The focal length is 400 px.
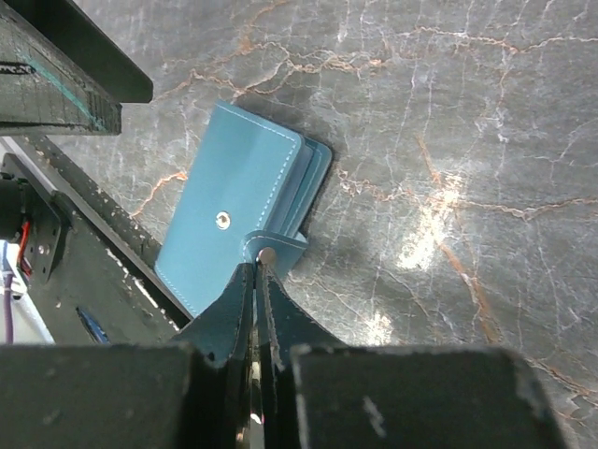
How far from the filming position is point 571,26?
5.44 inches

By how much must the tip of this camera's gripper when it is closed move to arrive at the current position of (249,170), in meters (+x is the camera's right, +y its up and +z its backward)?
(-0.007, 0.043, -0.038)

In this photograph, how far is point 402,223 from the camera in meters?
0.17

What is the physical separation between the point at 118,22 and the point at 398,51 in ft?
0.84

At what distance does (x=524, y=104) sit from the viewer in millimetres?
144

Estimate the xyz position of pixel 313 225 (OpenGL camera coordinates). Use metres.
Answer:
(0.006, -0.001, -0.192)

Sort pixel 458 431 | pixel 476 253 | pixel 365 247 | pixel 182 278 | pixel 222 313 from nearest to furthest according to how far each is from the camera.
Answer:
pixel 458 431 < pixel 222 313 < pixel 476 253 < pixel 365 247 < pixel 182 278

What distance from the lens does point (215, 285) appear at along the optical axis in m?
0.19

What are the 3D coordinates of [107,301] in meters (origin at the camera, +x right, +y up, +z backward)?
(-0.147, -0.059, -0.297)

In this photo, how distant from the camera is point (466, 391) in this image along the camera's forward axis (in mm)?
32

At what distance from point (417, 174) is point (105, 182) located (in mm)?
255

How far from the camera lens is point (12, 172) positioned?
426 mm

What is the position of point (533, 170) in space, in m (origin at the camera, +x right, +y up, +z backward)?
(0.077, 0.018, -0.141)

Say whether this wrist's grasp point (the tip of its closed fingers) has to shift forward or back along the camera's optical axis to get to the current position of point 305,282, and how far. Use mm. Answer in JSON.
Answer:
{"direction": "forward", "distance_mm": 44}

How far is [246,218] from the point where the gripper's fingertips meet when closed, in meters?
0.04

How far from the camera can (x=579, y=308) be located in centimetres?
13.2

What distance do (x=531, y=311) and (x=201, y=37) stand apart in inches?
9.06

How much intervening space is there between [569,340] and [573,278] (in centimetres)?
1.9

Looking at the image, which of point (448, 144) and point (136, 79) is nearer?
point (448, 144)

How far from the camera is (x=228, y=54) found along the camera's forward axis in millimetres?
235

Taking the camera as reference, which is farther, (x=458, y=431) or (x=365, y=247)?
(x=365, y=247)

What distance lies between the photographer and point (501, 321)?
0.14 meters

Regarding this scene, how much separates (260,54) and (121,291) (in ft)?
0.63

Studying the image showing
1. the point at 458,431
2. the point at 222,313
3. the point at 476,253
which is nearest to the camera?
the point at 458,431

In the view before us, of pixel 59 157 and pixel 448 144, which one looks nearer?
pixel 448 144

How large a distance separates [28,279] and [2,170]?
15.4 cm

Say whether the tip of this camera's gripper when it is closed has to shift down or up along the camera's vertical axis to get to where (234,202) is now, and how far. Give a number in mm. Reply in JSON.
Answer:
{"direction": "up", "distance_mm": 28}
